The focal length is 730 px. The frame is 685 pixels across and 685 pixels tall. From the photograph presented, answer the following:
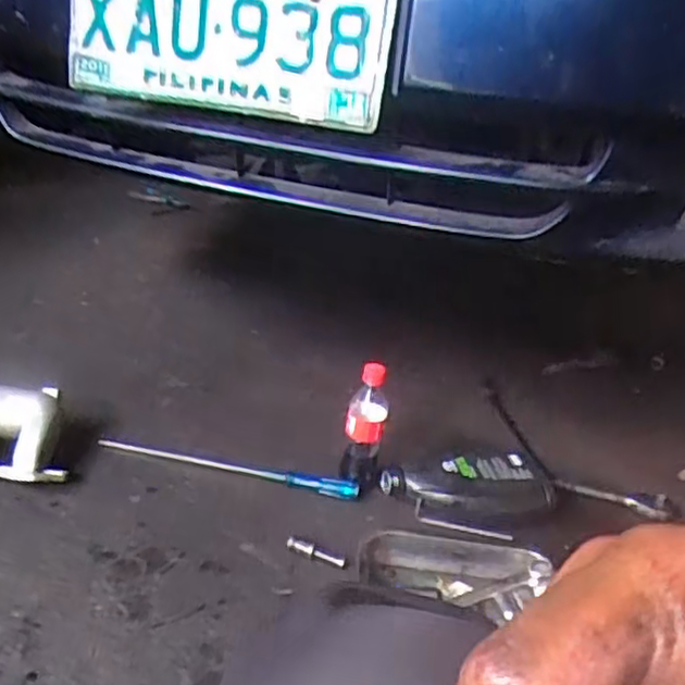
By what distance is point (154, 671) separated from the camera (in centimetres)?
76.6

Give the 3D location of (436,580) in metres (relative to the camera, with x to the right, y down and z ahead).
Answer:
(0.117, 0.295, 0.912)

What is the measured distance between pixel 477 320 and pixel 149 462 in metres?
0.835

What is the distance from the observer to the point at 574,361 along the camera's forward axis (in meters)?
1.448

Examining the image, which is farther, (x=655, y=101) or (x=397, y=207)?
(x=655, y=101)

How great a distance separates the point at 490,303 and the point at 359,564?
800 millimetres

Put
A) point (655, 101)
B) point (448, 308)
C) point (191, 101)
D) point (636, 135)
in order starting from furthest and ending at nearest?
point (448, 308) → point (655, 101) → point (191, 101) → point (636, 135)

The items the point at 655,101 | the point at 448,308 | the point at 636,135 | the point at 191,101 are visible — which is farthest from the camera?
the point at 448,308

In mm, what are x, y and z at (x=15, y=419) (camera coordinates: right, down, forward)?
(-462, 108, 1038)

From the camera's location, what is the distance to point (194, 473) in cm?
105.8

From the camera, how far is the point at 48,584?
2.809ft

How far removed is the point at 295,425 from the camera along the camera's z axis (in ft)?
4.003

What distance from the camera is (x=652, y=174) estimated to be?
770mm

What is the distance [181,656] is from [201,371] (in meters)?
0.571

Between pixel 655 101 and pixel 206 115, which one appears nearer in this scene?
pixel 206 115

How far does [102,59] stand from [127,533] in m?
0.575

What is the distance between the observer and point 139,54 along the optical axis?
0.816 metres

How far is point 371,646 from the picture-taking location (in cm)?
28.4

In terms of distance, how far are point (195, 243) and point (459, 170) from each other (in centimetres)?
100.8

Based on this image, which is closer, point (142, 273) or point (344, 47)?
point (344, 47)

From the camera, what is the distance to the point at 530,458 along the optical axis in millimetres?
1080

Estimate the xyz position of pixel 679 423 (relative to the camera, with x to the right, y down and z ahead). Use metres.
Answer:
(0.720, 0.173, 1.573)

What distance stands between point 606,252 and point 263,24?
43.7 cm
